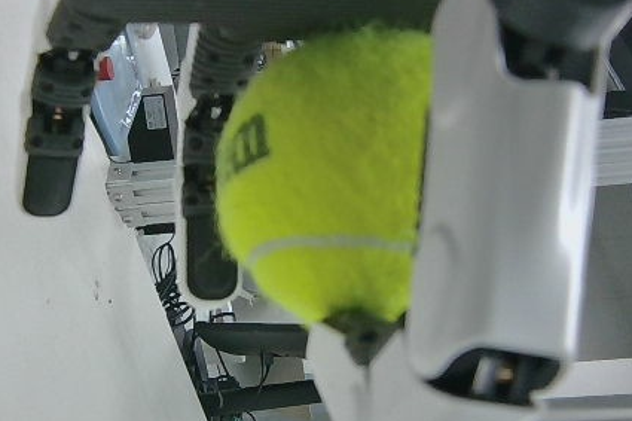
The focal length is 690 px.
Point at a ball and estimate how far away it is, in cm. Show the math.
Pixel: (332, 170)
Opposite edges: (305, 327), (331, 34)
Size in pixels = √((331 − 305)² + (327 − 34)²) = 294 px
True size ≈ 5.0 cm
Distance = focal length × true size / size in pixels = 690 × 5.0 / 294 = 11.7 cm
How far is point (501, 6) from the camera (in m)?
0.08
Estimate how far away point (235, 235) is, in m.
0.12
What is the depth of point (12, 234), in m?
0.46
